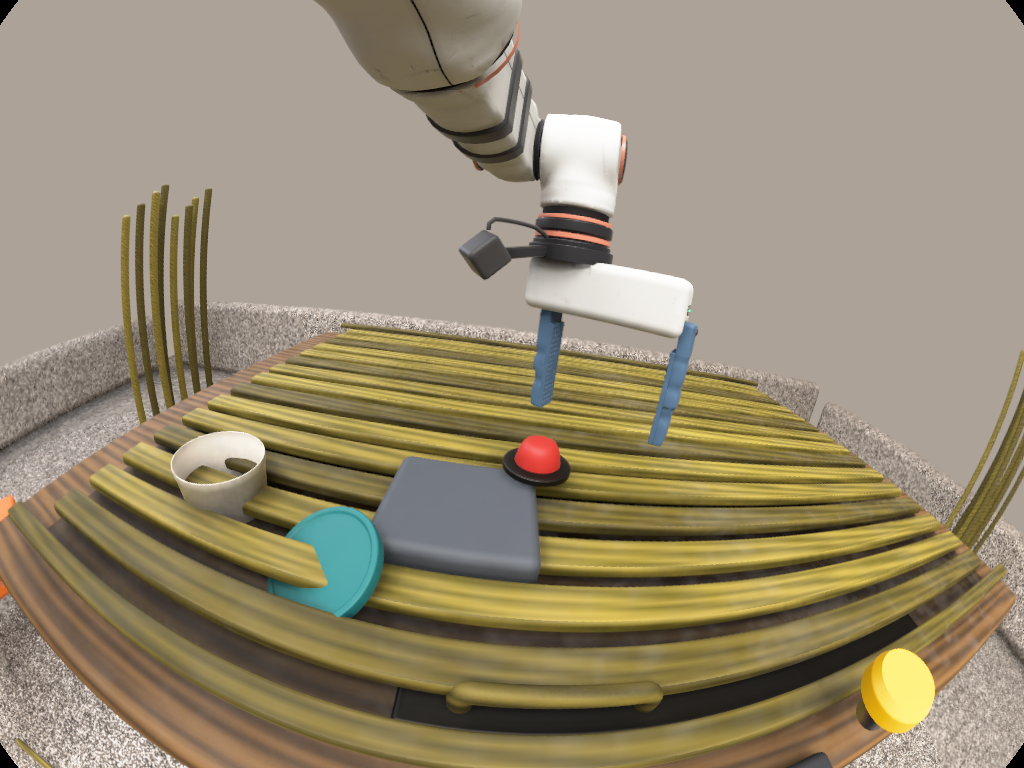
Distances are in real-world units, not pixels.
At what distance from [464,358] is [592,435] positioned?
39.6 centimetres

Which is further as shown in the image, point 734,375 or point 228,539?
point 734,375

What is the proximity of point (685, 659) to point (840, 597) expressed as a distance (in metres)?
0.241

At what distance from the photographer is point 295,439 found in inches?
15.46

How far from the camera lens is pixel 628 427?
0.573 m

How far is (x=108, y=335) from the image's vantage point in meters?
1.651

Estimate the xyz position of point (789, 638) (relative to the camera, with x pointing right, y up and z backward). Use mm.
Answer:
(219, -201, -191)

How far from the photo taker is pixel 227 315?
2364 mm

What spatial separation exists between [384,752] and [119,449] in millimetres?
519

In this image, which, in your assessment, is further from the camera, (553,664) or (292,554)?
(292,554)

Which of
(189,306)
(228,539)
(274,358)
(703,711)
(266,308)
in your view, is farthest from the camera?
(266,308)

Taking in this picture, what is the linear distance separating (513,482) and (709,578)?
219 mm

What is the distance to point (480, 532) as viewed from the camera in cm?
28.2

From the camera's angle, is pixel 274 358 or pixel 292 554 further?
pixel 274 358

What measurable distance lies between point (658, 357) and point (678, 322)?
2.392 m

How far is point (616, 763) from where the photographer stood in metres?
0.117

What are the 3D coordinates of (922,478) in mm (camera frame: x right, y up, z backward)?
(2651, -610, -1326)

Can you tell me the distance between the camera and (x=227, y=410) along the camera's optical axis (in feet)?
1.415

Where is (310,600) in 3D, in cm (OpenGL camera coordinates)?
(-14.2, -15.3, -20.9)

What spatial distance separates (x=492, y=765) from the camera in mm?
116

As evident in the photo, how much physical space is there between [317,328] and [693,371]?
2384 mm

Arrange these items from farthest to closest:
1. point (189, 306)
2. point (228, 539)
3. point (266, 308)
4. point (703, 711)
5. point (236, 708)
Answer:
point (266, 308), point (189, 306), point (228, 539), point (703, 711), point (236, 708)

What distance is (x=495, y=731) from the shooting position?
0.154 metres
